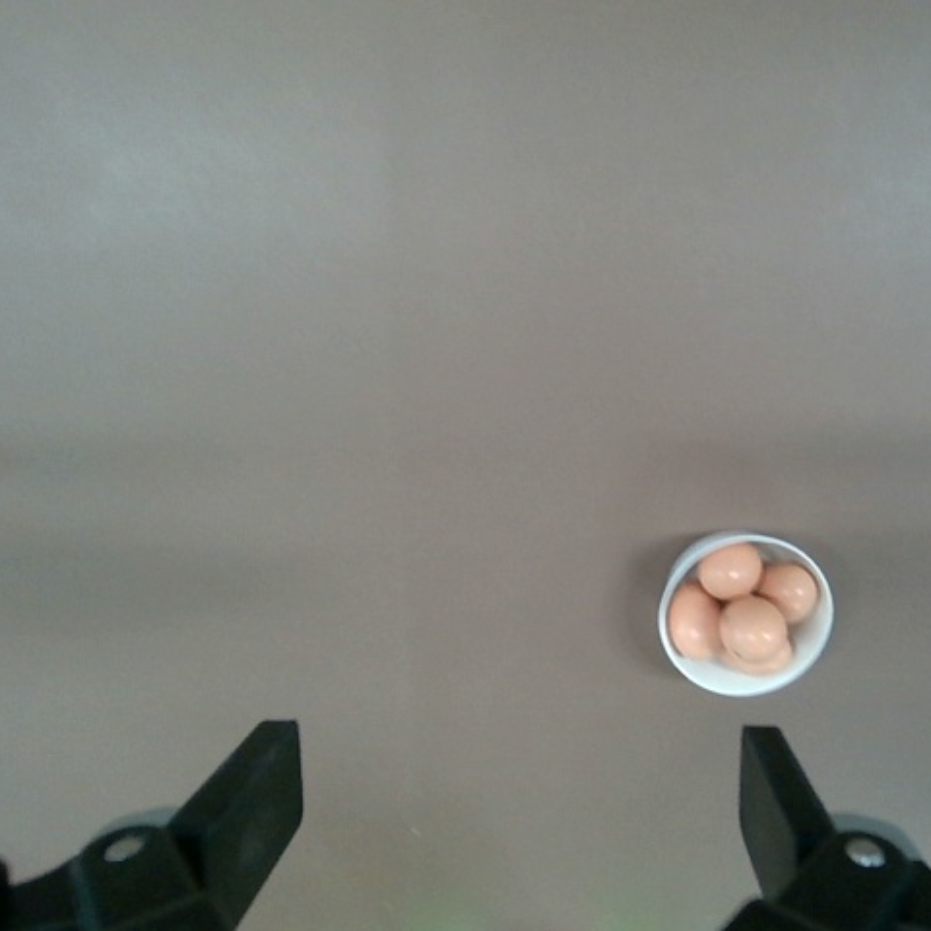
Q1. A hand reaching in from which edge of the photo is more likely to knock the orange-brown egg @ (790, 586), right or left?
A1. right

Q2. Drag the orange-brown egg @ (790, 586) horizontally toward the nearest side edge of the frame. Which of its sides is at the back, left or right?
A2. left

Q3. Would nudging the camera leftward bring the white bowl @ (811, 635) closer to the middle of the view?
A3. no

